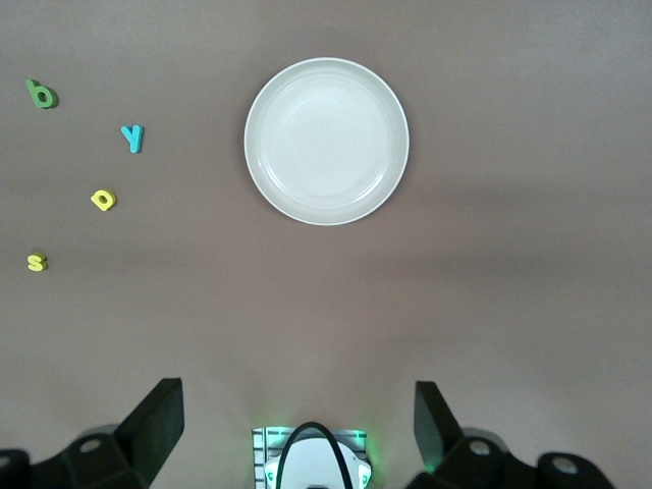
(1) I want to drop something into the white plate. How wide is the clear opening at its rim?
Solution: 0.187 meters
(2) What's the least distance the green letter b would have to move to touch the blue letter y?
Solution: 0.078 meters
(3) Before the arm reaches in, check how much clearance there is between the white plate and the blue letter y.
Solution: 0.133 meters
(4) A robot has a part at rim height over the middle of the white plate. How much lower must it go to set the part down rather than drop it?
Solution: 0.020 meters
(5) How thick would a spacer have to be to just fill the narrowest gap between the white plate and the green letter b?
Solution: 0.231 meters
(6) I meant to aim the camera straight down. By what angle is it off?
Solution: 22 deg
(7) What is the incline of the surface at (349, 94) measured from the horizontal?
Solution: 10 deg
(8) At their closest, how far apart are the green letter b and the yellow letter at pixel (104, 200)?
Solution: 0.108 meters
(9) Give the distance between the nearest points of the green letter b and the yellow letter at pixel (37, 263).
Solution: 0.202 meters
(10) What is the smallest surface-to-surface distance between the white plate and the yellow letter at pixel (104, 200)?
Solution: 0.189 meters
